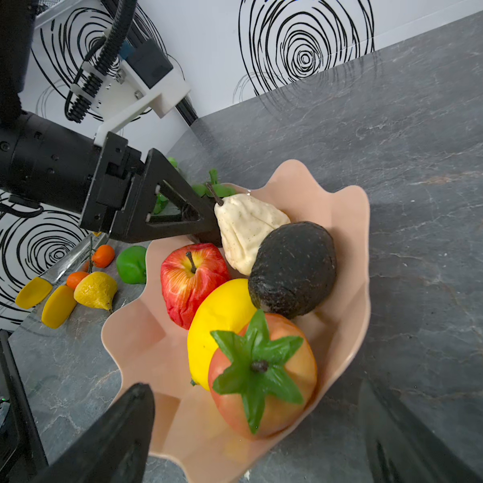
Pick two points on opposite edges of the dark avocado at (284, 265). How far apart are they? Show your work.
True size ≈ 5.5 cm
Edges: (256, 256), (334, 282)
Size in the image = √((334 − 256)² + (282 − 256)²) = 82 px
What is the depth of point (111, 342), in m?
0.24
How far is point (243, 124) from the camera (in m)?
0.60
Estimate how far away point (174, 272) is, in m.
0.23
